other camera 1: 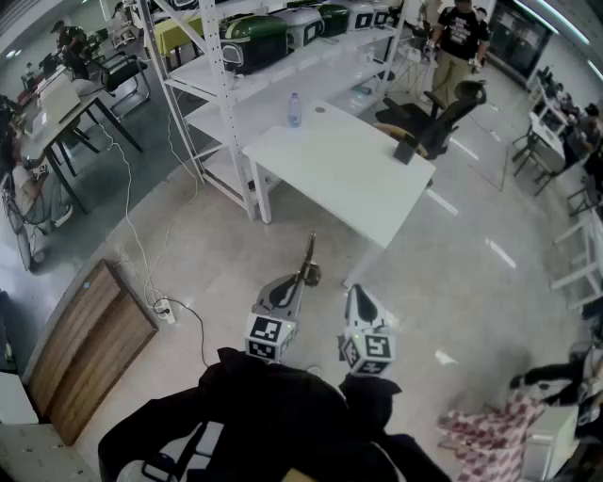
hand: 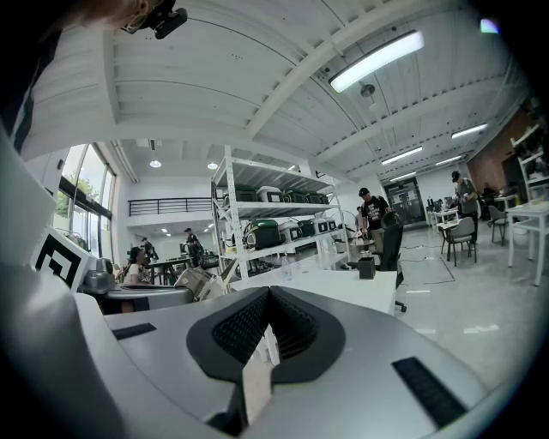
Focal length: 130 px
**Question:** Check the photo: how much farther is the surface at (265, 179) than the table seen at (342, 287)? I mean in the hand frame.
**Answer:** 0.89 m

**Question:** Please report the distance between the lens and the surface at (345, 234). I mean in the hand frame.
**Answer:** 2.05 m

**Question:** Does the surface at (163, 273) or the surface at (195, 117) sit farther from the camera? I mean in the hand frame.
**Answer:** the surface at (163, 273)

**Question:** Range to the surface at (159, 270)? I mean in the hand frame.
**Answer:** 1.69 m

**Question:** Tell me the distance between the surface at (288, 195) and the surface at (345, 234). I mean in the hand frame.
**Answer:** 1.32 m

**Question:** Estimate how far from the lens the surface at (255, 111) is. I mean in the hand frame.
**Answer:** 1.45 m

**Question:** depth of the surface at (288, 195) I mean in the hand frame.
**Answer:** 1.48 m

